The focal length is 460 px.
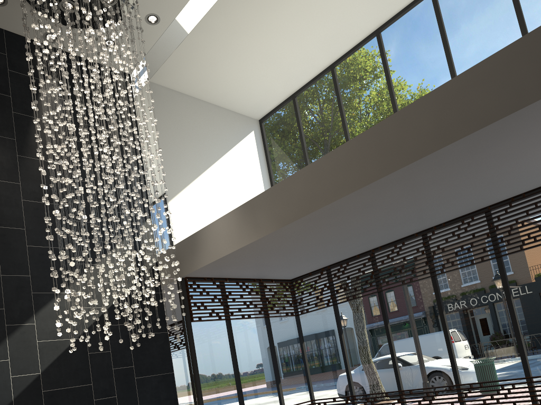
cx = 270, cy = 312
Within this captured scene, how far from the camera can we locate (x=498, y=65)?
3.40 metres

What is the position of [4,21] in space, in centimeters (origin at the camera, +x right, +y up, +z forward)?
(-321, 350, 549)

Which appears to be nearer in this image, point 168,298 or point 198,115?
point 168,298

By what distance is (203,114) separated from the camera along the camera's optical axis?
762cm

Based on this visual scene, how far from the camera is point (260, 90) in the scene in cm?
768

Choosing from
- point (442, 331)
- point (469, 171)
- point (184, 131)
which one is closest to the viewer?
point (469, 171)

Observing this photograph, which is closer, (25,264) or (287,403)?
(25,264)

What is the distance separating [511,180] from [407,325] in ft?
7.93

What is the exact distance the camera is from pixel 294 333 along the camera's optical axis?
26.1 feet

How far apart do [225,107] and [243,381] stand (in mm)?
4779

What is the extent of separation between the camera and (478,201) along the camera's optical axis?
5.38m

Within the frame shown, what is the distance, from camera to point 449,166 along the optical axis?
13.6 ft

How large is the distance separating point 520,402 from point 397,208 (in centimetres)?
276

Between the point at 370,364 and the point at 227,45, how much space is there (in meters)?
5.13

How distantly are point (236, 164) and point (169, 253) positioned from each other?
7.71 feet

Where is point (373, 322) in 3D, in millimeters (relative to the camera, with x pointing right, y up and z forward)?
(1575, -164, 6947)

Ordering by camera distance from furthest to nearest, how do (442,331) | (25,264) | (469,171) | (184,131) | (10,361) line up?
(184,131) > (442,331) > (25,264) > (10,361) > (469,171)

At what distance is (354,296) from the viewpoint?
23.4ft

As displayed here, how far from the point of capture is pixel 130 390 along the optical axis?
570 centimetres

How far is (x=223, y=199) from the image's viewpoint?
7508 mm

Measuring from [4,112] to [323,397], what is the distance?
6018 millimetres

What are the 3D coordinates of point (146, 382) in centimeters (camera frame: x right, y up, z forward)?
(-160, -91, 587)

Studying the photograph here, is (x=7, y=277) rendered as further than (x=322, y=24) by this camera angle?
No
